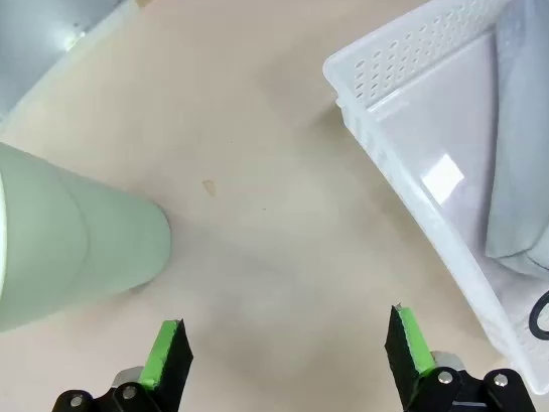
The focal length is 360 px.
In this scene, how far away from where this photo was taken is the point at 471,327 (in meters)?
0.216

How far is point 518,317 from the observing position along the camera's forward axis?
0.692 feet

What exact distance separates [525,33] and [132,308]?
14.26 inches

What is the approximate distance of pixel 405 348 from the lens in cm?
11.0

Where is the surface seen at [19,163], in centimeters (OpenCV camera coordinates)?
(-10.1, -1.8, 11.9)

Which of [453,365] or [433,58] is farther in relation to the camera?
[433,58]

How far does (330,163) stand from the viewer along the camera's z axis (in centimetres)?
24.9

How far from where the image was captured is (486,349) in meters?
0.213

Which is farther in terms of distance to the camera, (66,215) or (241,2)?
(241,2)

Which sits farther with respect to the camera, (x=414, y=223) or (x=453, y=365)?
(x=414, y=223)

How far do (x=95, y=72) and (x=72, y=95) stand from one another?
0.031 m

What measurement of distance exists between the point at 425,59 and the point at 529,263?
15.9cm

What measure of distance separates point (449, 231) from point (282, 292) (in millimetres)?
120

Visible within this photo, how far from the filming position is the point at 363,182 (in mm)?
243

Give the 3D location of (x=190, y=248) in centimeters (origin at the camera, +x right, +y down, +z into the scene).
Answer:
(-6.0, 3.0, 25.5)

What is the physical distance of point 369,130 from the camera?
0.180 m

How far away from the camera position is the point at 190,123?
27.0 cm
